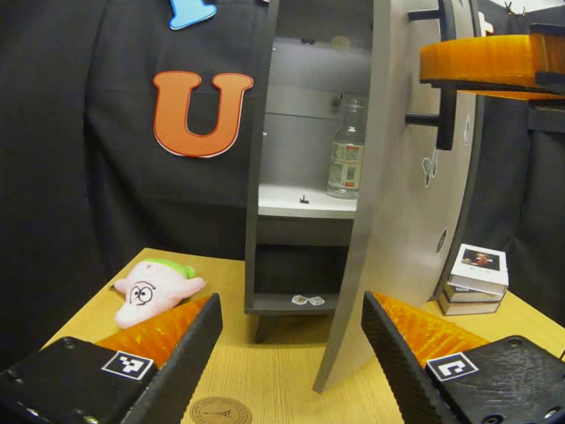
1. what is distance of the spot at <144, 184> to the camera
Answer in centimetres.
80.4
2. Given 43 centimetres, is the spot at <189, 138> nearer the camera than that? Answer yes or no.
No
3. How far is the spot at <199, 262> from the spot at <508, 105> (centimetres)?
127.7
